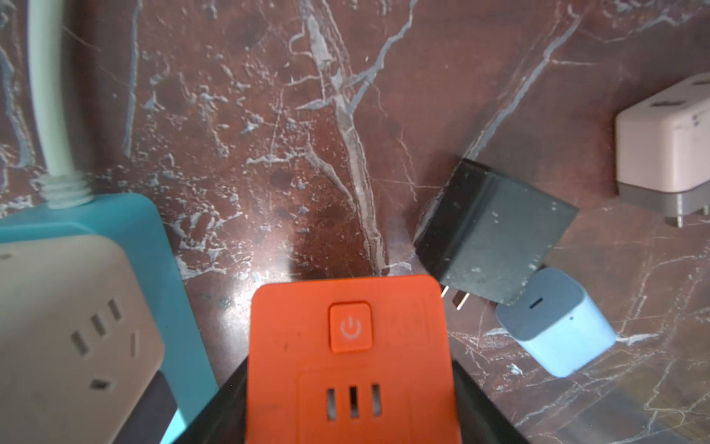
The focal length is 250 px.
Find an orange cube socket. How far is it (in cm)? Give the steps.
Location: (349, 345)
Edge pixels: (249, 359), (450, 359)
Size in the image = 450 - 249 = 201 px
True size: about 5.9 cm
Depth = focal length * true size / size in the image = 250 * 5.9 / 201 = 7.3 cm
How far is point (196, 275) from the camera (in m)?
0.131
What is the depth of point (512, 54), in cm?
10.6
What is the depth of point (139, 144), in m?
0.107
